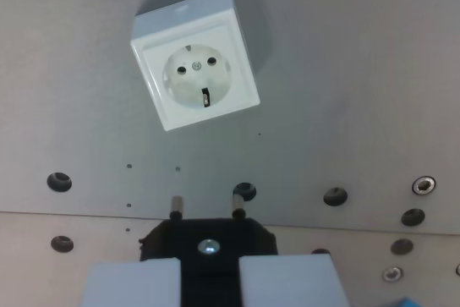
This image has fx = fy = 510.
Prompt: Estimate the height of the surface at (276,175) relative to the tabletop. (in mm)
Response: 0 mm

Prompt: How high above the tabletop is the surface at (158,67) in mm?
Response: 51 mm

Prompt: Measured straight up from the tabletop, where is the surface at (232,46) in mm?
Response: 49 mm

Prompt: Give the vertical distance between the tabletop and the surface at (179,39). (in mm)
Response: 50 mm

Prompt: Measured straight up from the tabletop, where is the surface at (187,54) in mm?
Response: 37 mm

